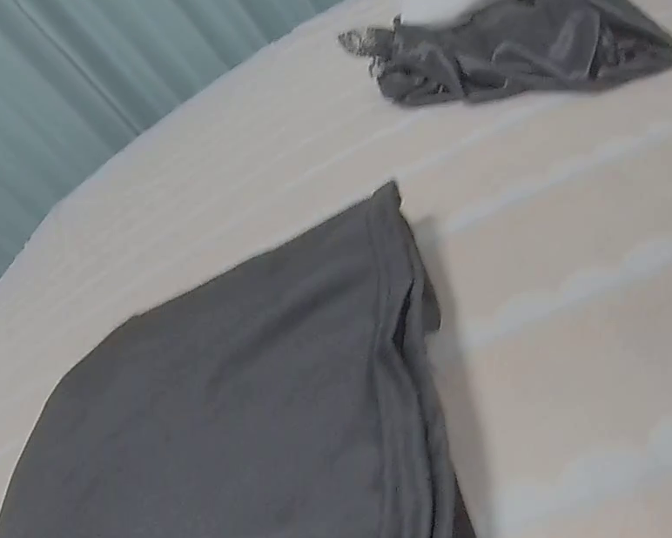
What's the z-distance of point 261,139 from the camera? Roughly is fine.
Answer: 53 cm.
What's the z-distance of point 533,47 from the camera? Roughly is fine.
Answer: 29 cm.
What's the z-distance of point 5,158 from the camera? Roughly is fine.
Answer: 164 cm.
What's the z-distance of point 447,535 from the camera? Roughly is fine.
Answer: 10 cm.
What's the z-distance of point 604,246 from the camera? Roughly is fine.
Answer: 18 cm.
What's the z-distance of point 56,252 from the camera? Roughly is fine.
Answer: 80 cm.
